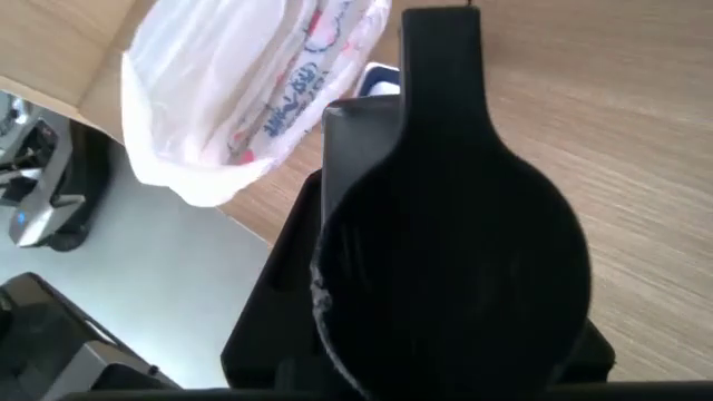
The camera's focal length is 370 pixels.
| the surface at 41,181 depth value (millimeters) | 1658 |
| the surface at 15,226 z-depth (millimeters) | 1634 |
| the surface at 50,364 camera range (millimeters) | 420 |
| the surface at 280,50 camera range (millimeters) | 470 |
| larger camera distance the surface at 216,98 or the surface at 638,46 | surface at 216,98 |
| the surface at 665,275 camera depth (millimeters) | 266 |
